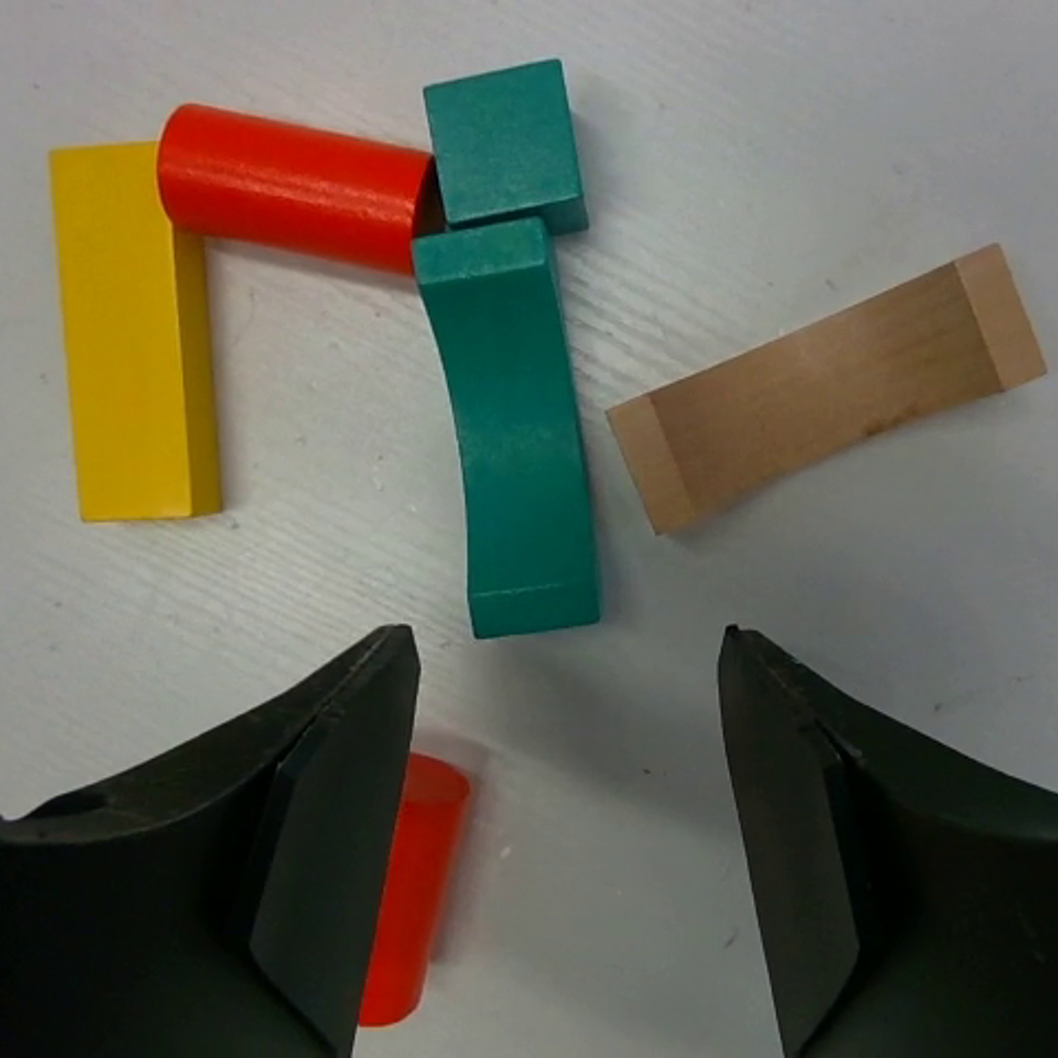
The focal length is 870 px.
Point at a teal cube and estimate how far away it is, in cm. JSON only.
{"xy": [499, 126], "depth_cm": 15.2}
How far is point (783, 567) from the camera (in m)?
0.180
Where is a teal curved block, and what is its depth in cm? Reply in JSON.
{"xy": [486, 276], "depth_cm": 15.5}
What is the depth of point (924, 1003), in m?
0.065
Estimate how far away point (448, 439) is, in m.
0.183
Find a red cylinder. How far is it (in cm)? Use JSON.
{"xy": [245, 177], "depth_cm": 15.8}
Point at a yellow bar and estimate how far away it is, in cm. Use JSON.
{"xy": [133, 274], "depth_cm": 17.1}
